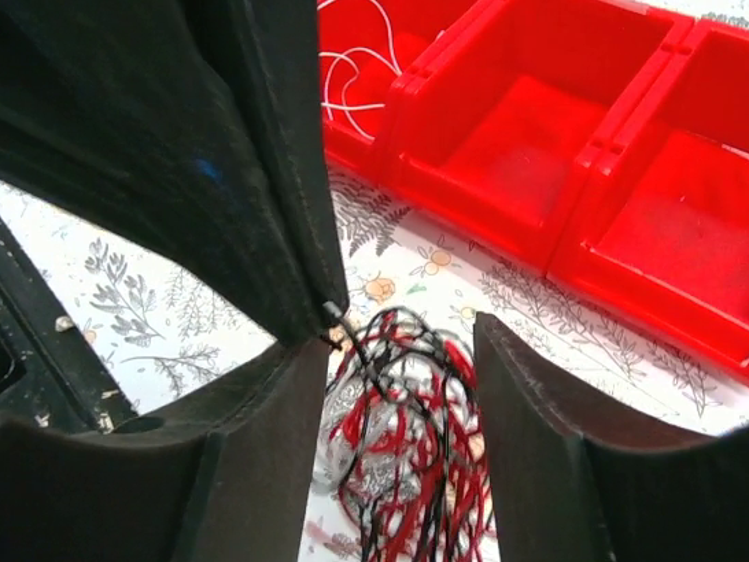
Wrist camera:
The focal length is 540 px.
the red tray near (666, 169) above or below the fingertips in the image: Above
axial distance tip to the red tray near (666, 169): 0.195 m
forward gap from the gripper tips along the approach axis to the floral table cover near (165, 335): 0.102 m
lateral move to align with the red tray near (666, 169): 0.175 m to the right
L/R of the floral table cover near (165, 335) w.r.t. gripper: Left
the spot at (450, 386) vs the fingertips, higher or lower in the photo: Lower
